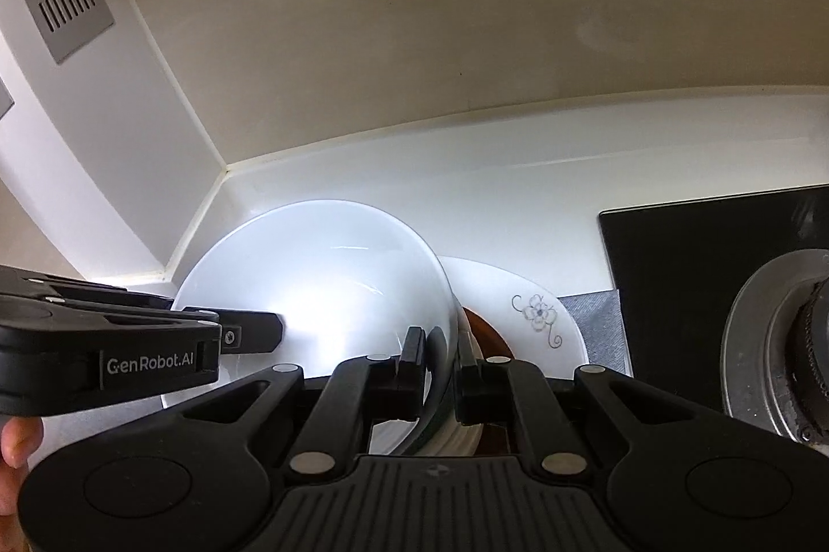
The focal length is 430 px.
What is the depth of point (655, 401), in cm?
7.2
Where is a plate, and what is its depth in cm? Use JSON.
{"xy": [530, 319], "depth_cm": 24.1}
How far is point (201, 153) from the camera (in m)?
0.386
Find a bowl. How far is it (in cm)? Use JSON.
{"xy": [346, 275], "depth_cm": 17.2}
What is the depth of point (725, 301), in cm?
23.8
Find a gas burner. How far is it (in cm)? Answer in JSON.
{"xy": [791, 360], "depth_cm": 18.4}
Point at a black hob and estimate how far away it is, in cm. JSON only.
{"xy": [683, 262], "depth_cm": 26.9}
